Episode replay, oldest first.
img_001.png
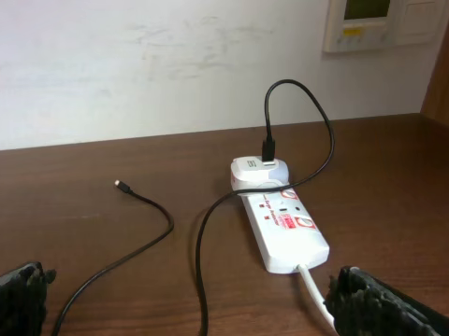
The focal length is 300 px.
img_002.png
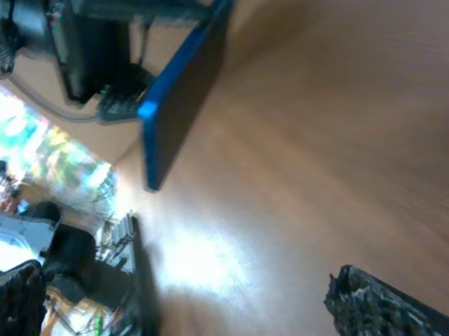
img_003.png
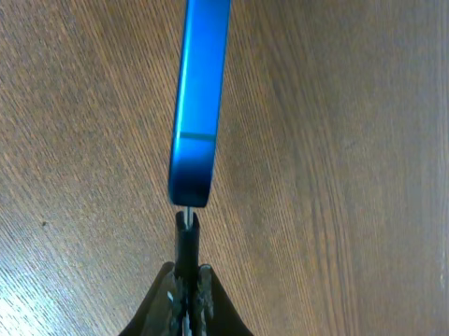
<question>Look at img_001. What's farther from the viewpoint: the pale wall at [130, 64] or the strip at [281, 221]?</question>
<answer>The farther one is the pale wall.</answer>
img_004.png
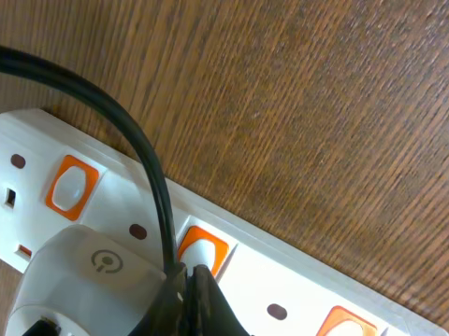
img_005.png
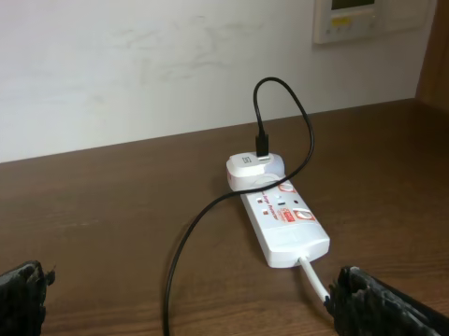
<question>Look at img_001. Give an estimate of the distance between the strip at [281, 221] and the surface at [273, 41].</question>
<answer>Somewhere around 369 millimeters.</answer>
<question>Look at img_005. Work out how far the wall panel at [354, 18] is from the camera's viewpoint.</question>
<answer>It's 581 millimeters away.</answer>
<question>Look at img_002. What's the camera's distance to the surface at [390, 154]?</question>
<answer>343 millimeters.</answer>
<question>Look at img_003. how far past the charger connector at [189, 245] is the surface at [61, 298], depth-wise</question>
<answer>Looks like 85 millimeters.</answer>
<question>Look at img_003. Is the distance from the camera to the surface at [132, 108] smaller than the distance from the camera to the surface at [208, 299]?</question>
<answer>no</answer>
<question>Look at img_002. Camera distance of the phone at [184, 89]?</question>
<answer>Roughly 178 millimeters from the viewpoint.</answer>
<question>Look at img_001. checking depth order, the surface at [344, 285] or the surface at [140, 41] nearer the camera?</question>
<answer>The surface at [344, 285], it seems.</answer>
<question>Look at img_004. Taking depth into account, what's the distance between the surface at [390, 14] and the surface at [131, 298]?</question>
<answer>Straight line: 112 millimeters.</answer>
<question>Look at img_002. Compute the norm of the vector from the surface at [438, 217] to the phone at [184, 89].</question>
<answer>It's about 247 millimeters.</answer>
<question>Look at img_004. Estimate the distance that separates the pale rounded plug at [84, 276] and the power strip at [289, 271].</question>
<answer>Roughly 64 millimeters in a straight line.</answer>
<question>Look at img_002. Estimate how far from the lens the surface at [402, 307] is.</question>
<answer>Close to 71 millimeters.</answer>
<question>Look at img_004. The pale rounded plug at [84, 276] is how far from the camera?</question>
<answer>I'd estimate 82 millimeters.</answer>
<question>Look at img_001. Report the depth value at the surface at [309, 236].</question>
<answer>That's 321 millimeters.</answer>
